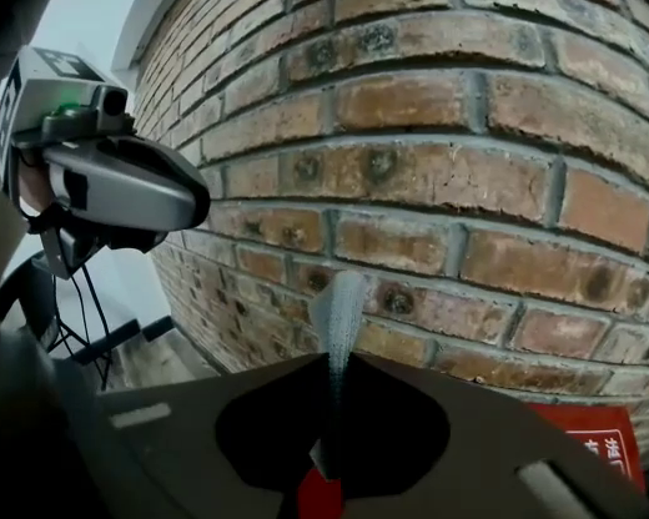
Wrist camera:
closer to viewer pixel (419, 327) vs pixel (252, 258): pixel (419, 327)
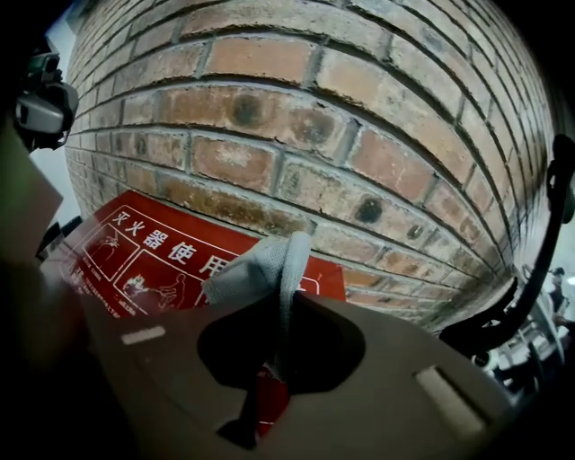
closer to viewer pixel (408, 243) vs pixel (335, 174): pixel (335, 174)
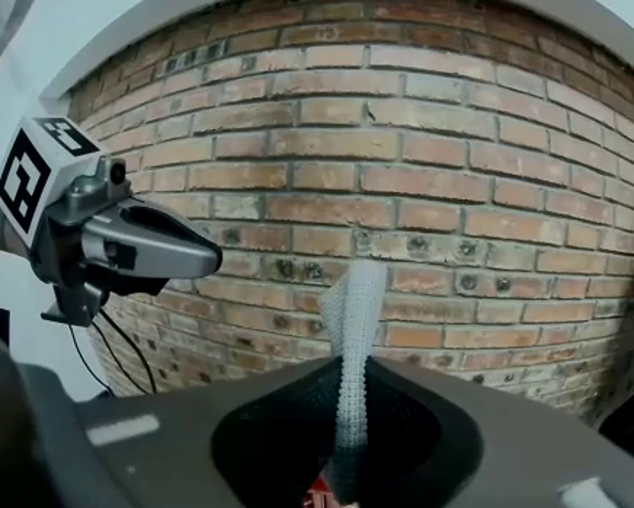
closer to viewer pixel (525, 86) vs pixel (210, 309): pixel (525, 86)
